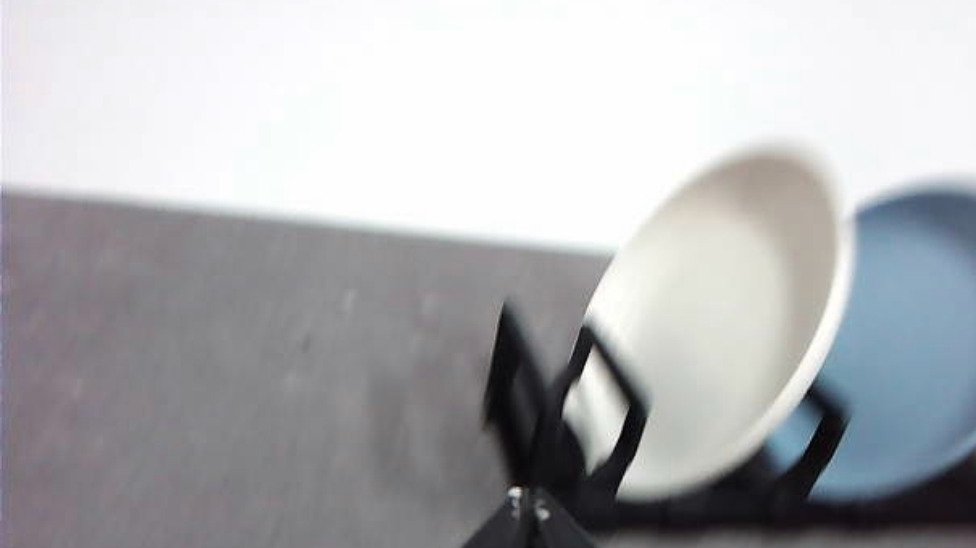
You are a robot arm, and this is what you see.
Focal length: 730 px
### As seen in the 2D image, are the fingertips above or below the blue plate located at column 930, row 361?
Below

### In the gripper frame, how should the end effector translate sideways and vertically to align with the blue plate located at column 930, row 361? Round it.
23 centimetres right / 7 centimetres down

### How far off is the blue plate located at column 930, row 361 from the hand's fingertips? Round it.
Approx. 37 centimetres

